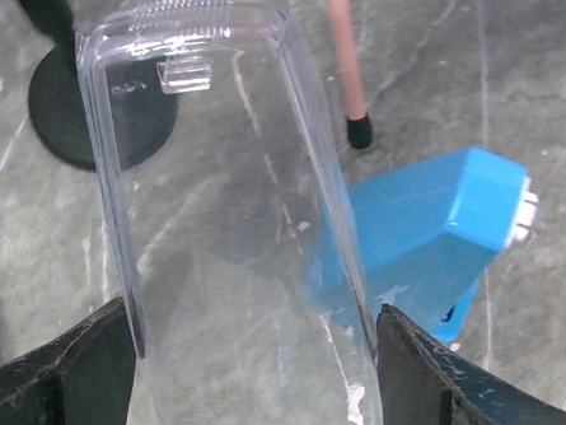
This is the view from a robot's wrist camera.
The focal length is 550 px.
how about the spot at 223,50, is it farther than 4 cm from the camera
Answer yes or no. yes
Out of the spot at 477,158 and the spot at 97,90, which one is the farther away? the spot at 477,158
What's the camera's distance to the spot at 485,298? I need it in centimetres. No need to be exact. 40 cm
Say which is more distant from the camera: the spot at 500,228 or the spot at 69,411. the spot at 500,228
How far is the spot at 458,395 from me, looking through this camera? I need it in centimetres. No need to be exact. 8 cm
